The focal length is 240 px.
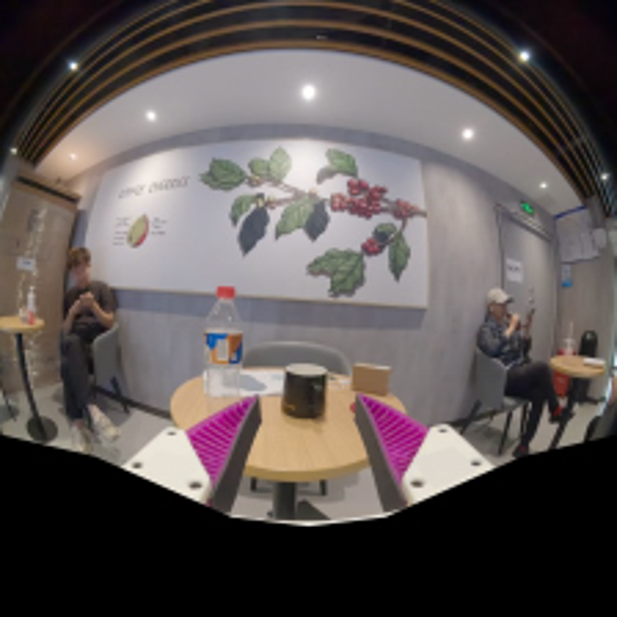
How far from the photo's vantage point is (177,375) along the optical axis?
154.3 cm

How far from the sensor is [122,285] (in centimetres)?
147.7

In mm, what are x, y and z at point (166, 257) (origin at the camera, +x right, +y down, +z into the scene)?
(-1018, -357, 1488)

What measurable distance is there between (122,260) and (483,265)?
296.9 cm

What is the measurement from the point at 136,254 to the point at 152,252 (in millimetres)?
177

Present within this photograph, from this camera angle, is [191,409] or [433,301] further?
[433,301]

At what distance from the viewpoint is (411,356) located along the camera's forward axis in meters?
1.59

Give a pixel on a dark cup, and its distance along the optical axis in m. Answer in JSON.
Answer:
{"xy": [304, 398], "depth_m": 0.443}

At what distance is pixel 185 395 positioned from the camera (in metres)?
0.48

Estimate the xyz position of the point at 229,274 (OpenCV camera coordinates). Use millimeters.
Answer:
(-514, -218, 1510)

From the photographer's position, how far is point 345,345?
61.64 inches

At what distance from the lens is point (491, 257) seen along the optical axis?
1615 mm

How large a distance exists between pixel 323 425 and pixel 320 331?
3.746ft

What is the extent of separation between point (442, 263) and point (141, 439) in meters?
2.53

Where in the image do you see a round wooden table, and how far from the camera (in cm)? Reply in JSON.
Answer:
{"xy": [290, 447], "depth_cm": 33.1}

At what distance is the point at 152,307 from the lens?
152.5 centimetres

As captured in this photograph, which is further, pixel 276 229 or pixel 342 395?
pixel 276 229

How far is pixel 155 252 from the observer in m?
1.48

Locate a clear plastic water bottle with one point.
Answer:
(224, 337)

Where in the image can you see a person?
(89, 337)
